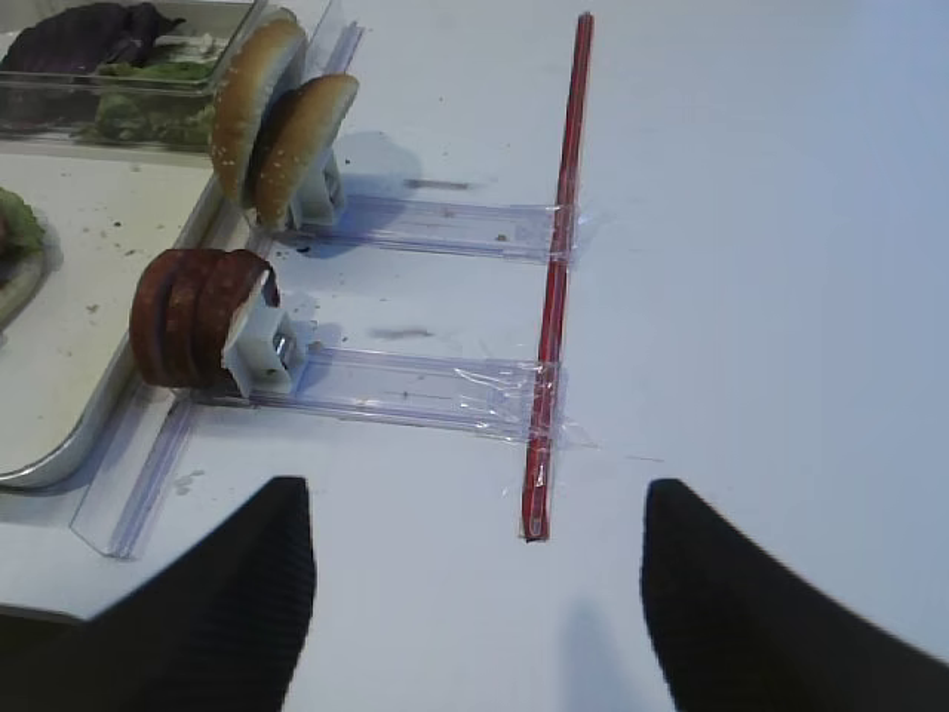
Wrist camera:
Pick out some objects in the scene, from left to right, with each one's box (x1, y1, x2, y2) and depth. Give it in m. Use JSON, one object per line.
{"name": "clear plastic container", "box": [0, 0, 267, 151], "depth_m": 0.441}
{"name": "white tray", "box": [0, 142, 219, 488], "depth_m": 0.355}
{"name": "green lettuce", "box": [0, 188, 44, 254], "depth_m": 0.381}
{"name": "green lettuce", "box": [87, 62, 214, 147], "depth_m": 0.446}
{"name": "sesame burger bun", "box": [211, 18, 305, 206], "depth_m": 0.320}
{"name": "white plastic block", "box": [222, 273, 304, 398], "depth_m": 0.312}
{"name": "sesame burger bun", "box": [249, 74, 359, 228], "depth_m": 0.336}
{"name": "red strip", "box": [522, 12, 593, 541], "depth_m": 0.310}

